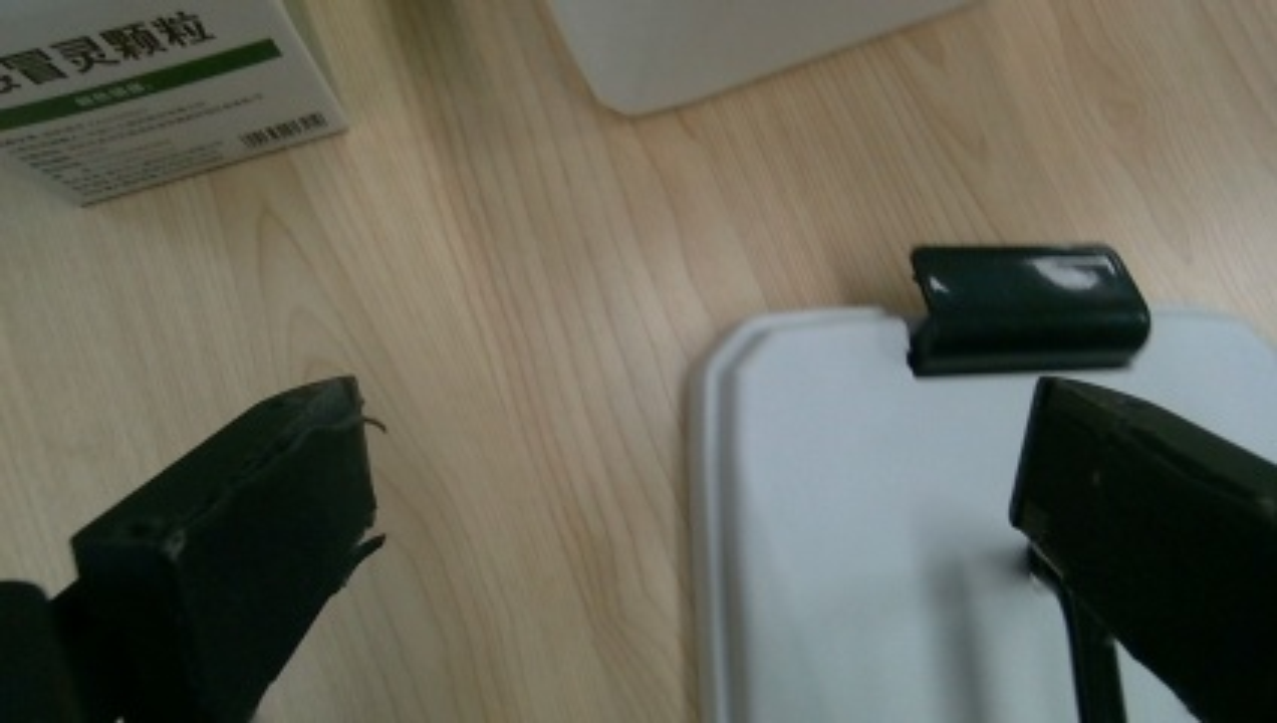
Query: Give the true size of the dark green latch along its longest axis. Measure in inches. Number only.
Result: 2.5
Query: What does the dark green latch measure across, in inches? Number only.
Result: 1.4
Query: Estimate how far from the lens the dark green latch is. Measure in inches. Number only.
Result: 7.2
